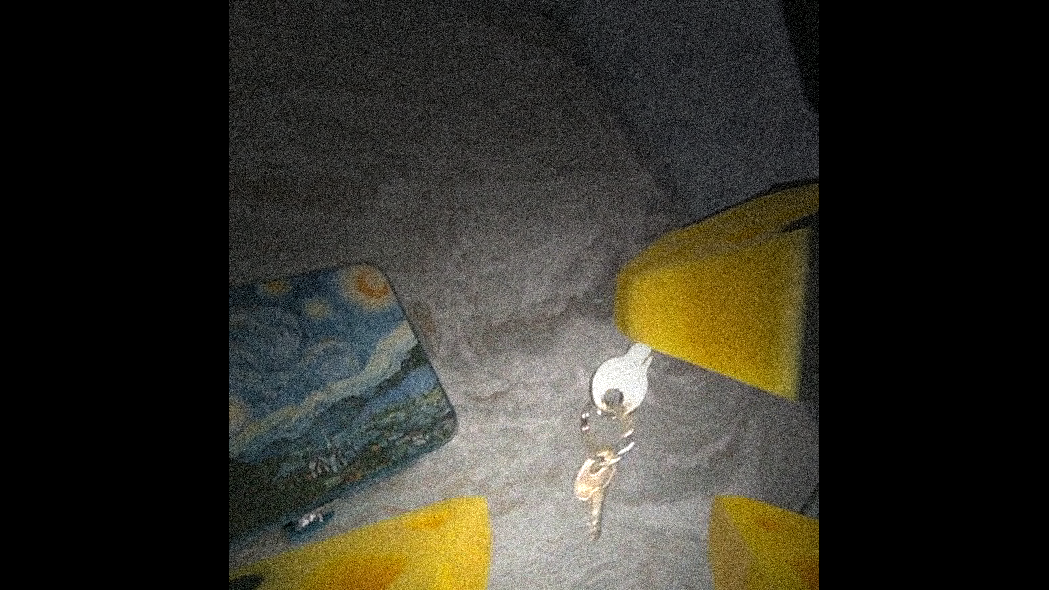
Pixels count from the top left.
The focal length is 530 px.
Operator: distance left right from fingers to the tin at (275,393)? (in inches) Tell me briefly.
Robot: 6.7 inches to the left or so.
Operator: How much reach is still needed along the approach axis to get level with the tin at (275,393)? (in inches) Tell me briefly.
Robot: 6.6 inches forward.
